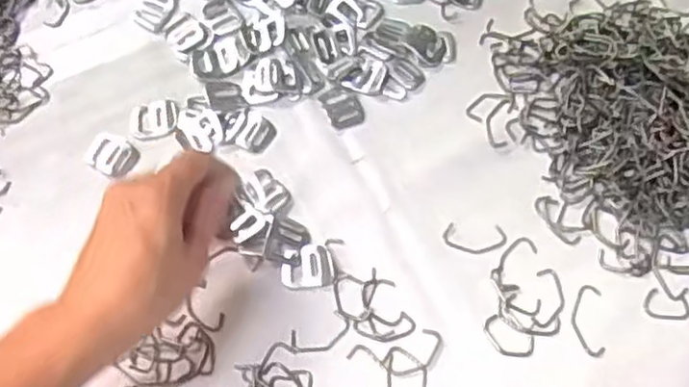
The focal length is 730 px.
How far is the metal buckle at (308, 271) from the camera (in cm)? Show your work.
Endpoints: (280, 268), (333, 268)
Physical span ≈ 3.4 cm
Span in the image = 333 - 280 = 53 px
Depth = focal length · physical span / span in the image = 730 · 3.4 / 53 = 46.8 cm
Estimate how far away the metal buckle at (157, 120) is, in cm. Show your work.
Endpoints: (130, 119), (177, 119)
Physical span ≈ 3.4 cm
Span in the image = 177 - 130 = 47 px
Depth = focal length · physical span / span in the image = 730 · 3.4 / 47 = 52.8 cm
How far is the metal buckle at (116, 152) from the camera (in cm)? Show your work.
Endpoints: (92, 142), (133, 167)
Physical span ≈ 3.3 cm
Span in the image = √((133 - 92)² + (167 - 142)²) = 48 px
Depth = focal length · physical span / span in the image = 730 · 3.3 / 48 = 50.2 cm
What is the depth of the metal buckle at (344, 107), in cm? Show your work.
Endpoints: (334, 89), (353, 126)
Physical span ≈ 3.0 cm
Span in the image = √((353 - 334)² + (126 - 89)²) = 42 px
Depth = focal length · physical span / span in the image = 730 · 3.0 / 42 = 52.1 cm
